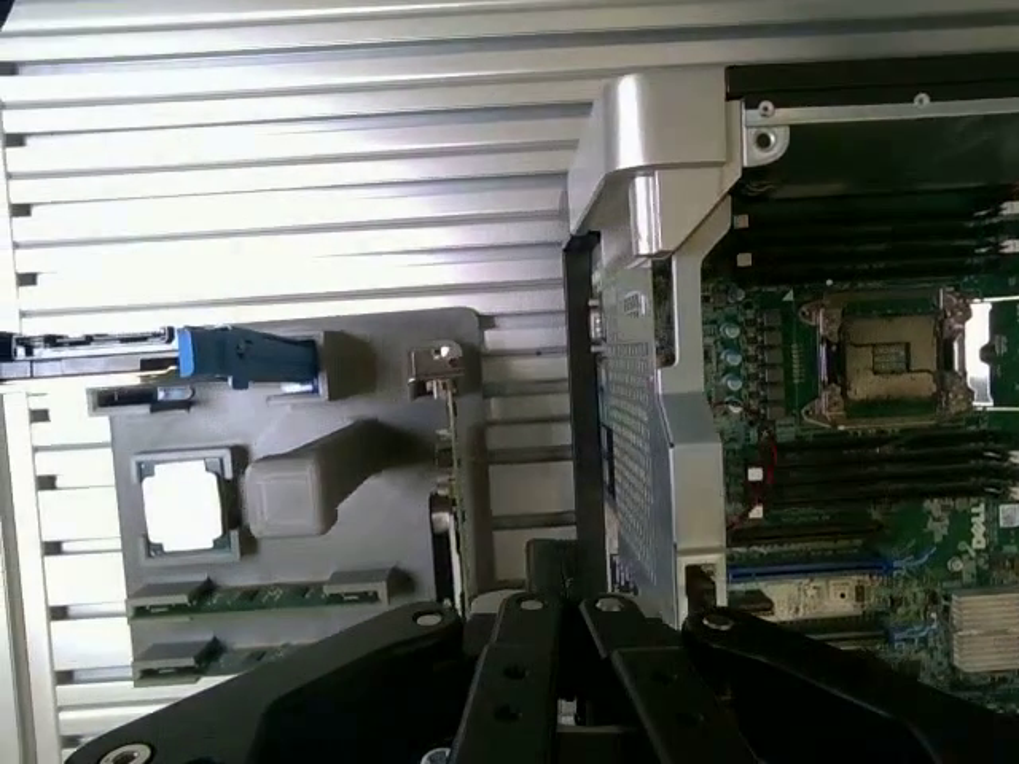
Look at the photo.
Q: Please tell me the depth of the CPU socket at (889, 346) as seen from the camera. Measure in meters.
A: 0.346 meters
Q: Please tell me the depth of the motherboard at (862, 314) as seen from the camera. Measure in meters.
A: 0.345 meters
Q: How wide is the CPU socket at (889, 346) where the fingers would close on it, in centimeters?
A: 8.1 centimeters
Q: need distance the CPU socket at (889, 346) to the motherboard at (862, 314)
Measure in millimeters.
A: 24 millimeters
